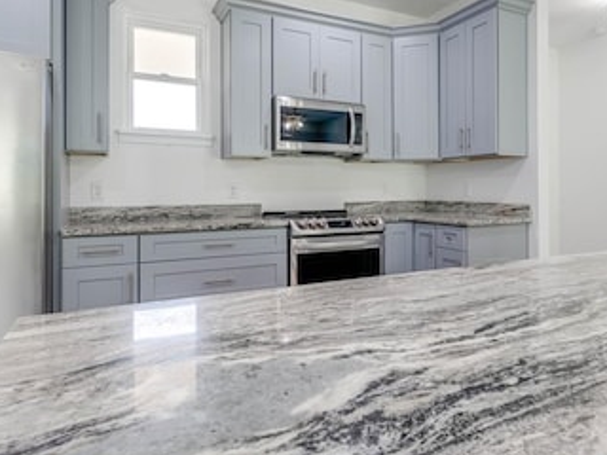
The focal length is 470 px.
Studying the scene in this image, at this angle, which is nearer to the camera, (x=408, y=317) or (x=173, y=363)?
(x=173, y=363)

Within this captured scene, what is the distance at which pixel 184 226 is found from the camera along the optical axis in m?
2.75

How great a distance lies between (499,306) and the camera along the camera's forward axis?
2.86ft

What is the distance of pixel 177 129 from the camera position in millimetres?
3372

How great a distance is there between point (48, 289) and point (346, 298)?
2.04m

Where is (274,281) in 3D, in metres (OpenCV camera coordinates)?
(-0.16, 0.31, 2.95)

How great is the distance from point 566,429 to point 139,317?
2.24ft

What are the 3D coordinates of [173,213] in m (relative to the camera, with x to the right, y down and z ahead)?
(-0.87, -0.12, 3.38)

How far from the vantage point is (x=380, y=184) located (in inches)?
159

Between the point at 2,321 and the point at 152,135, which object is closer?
the point at 2,321

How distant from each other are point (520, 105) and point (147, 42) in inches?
105

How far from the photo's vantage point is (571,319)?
0.78 meters

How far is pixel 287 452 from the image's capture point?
0.44 m

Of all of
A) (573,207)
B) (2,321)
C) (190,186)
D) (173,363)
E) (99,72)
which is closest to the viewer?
(173,363)

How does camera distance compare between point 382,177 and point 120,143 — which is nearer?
point 120,143

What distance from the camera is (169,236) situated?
8.86ft

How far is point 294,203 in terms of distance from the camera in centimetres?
372

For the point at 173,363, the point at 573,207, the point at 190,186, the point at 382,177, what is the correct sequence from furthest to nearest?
1. the point at 573,207
2. the point at 382,177
3. the point at 190,186
4. the point at 173,363

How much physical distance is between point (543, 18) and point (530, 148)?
91cm

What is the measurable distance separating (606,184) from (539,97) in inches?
80.5

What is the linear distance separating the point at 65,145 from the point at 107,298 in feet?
3.19

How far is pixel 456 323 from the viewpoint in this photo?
0.78m

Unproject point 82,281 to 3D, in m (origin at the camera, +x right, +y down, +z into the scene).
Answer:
(-1.10, 0.25, 2.56)
